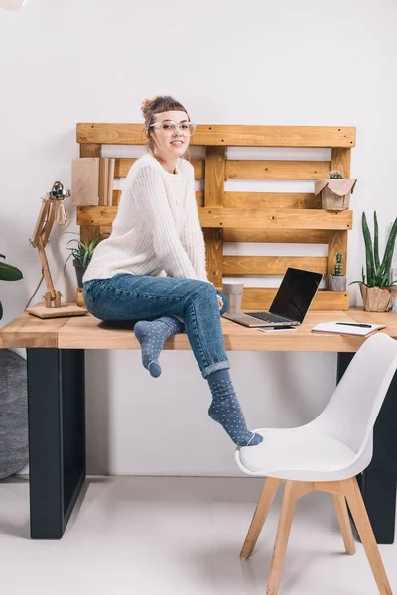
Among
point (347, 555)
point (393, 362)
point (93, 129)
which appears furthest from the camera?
point (93, 129)

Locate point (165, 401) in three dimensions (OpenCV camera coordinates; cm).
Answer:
(-16, 51, 334)

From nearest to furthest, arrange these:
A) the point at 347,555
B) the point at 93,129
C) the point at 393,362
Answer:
the point at 393,362
the point at 347,555
the point at 93,129

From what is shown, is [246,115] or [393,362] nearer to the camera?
[393,362]

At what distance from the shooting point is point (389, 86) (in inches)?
124

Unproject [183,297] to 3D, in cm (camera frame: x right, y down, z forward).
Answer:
(-6, 0, 248)

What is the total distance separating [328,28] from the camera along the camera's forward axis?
3121mm

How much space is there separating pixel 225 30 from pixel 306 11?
381 mm

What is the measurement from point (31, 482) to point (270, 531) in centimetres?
99

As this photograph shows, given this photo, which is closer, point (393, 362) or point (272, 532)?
point (393, 362)

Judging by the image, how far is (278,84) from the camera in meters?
3.14

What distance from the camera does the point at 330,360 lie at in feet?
10.9

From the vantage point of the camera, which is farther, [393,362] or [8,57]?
[8,57]

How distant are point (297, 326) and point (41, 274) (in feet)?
4.25

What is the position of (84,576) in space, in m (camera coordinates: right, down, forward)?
(-0.40, 0.99, 2.38)

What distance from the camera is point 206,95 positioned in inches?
123

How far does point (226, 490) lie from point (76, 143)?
178 cm

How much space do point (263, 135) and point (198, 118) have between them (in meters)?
0.31

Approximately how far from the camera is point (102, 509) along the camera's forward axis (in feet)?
9.65

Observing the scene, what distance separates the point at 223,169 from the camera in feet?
10.4

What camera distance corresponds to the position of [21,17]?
10.2 ft

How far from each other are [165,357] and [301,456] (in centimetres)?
123

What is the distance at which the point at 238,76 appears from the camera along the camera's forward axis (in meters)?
3.13
